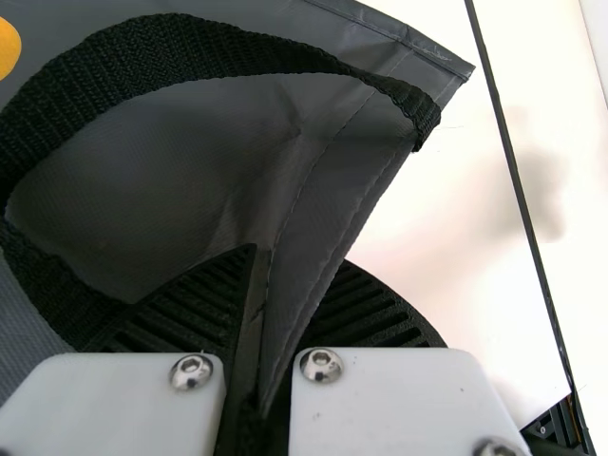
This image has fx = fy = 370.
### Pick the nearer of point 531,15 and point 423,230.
Point 423,230

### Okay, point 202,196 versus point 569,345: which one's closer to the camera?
Point 202,196

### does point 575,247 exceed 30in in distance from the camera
Nope

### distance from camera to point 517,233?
~18.6in

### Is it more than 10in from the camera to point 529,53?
Yep

